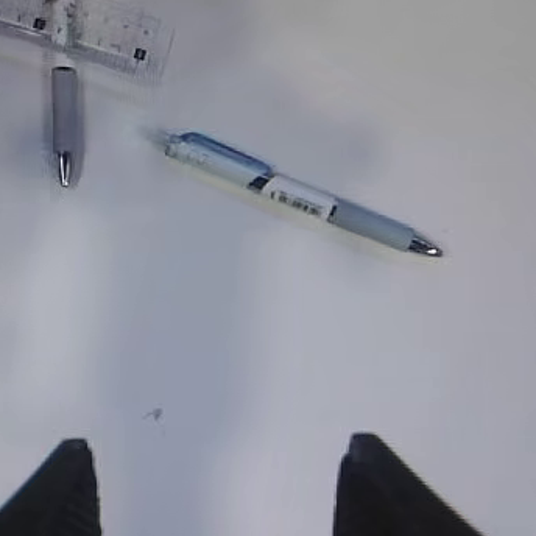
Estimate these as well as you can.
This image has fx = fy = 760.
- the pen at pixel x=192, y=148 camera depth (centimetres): 36
